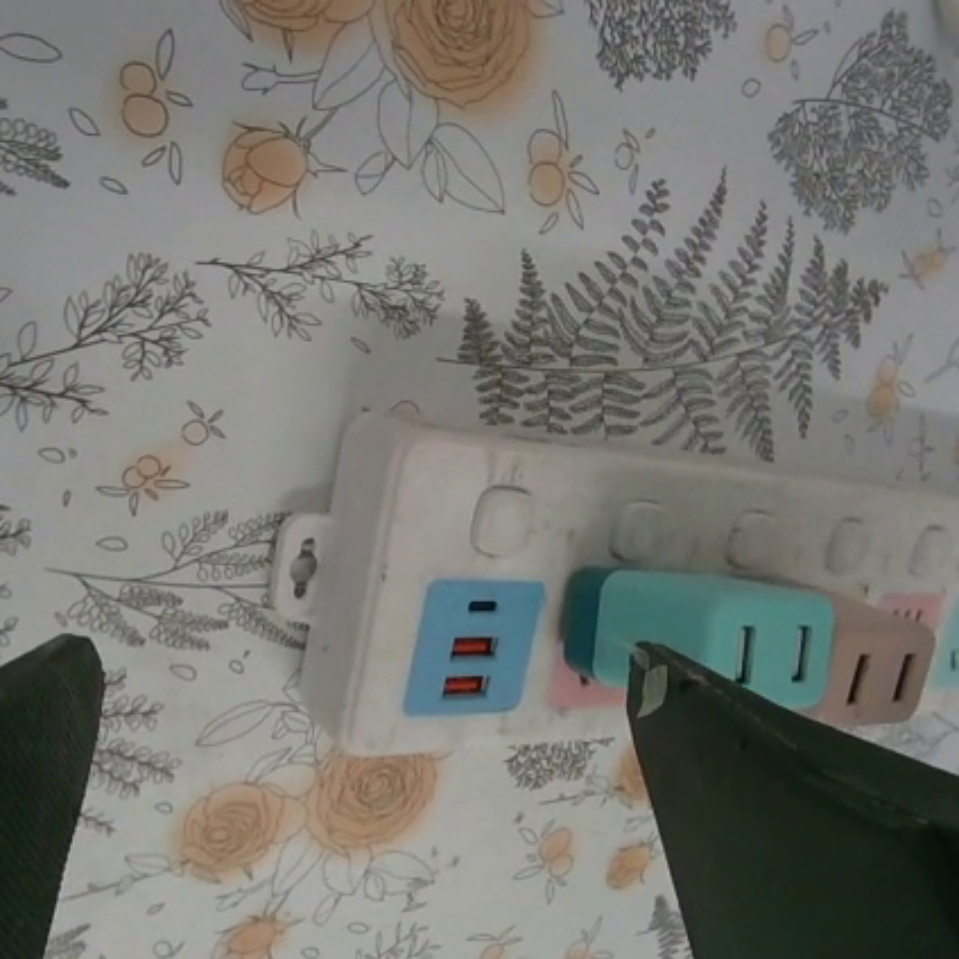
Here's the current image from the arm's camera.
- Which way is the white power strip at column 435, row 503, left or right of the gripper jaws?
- right
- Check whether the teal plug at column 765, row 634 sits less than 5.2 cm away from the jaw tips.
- no
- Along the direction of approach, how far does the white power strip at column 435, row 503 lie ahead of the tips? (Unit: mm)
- 50 mm
